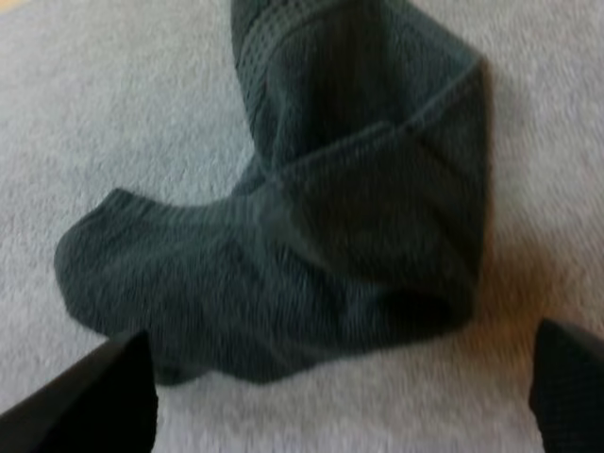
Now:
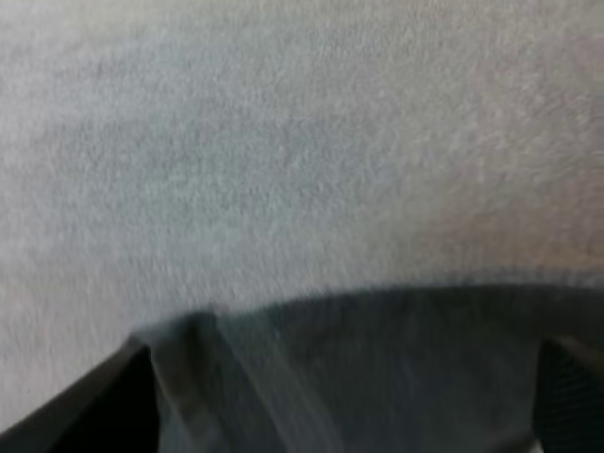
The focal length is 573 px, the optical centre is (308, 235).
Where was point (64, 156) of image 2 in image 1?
out of view
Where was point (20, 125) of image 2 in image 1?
out of view
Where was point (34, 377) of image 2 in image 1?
out of view
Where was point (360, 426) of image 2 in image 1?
out of view
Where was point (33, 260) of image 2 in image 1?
out of view
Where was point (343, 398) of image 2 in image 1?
out of view
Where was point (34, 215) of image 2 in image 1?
out of view
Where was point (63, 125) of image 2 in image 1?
out of view
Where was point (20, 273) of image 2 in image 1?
out of view
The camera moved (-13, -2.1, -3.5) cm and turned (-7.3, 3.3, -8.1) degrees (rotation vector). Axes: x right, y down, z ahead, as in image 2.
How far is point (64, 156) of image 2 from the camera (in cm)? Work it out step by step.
In image 1: out of view, so can't triangulate
Estimated depth: about 40.9 cm
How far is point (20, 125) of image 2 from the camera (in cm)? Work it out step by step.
In image 1: out of view, so can't triangulate
Estimated depth: about 42.9 cm
